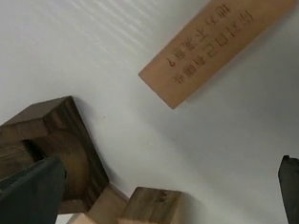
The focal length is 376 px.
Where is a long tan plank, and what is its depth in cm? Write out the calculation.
Location: (220, 32)
Opposite edges: (199, 11), (240, 52)
Span in the image = sqrt((240 - 199)^2 + (52 - 11)^2) = 58 px
True span ≈ 2.5 cm
Distance from the camera = focal length * true span / span in the image = 376 * 2.5 / 58 = 16.2 cm
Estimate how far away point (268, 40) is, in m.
0.168
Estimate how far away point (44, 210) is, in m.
0.133
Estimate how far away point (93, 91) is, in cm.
20.3
